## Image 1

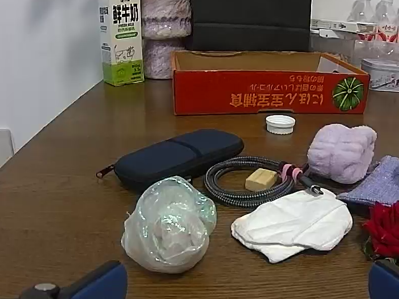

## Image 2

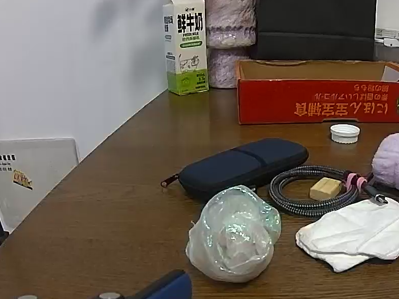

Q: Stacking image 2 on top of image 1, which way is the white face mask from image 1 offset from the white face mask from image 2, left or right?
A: left
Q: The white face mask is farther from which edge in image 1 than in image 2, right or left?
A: right
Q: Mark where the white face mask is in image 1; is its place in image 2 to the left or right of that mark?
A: right
